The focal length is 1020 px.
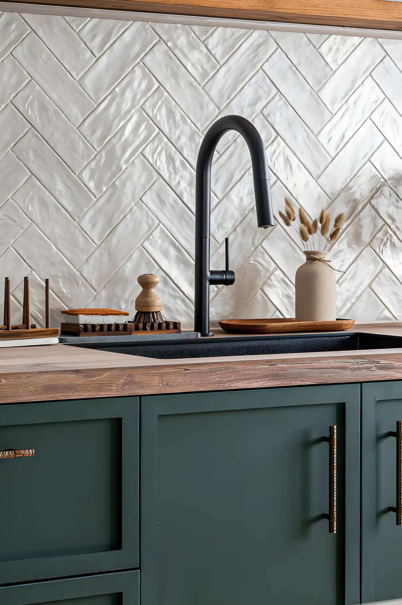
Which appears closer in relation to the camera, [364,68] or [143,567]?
[143,567]

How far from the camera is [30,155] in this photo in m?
2.33

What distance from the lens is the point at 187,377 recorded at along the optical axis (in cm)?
169

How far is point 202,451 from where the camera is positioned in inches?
67.8

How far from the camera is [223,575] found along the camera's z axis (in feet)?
5.73

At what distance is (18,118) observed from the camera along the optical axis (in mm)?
2315

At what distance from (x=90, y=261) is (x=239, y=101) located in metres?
0.57

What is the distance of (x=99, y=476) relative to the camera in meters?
1.64

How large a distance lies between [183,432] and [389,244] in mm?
1213

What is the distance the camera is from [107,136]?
2398 millimetres

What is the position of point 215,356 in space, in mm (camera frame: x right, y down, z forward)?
(33, 121, 2309)

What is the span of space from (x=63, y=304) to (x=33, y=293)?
76 mm

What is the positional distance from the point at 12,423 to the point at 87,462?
0.47ft

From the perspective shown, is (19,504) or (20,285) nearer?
(19,504)

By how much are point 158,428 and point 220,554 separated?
250 millimetres

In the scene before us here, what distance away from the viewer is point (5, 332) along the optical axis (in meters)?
2.04

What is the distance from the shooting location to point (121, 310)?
2.41 m

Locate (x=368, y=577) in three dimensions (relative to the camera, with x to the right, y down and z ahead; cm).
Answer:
(31, 50, 188)

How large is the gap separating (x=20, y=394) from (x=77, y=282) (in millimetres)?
838

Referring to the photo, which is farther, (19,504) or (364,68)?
(364,68)

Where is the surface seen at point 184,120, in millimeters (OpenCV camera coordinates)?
(-41, -448, 2486)
